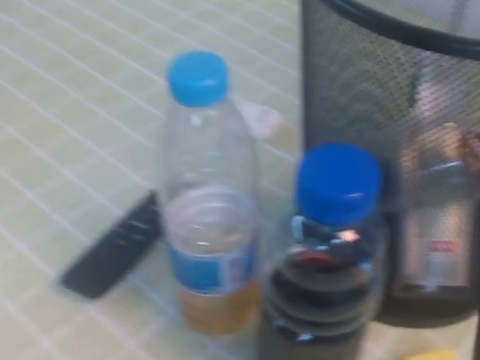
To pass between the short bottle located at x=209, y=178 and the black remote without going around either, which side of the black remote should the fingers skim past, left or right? Right.
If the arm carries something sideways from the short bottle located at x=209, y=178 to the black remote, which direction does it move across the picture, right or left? Left.
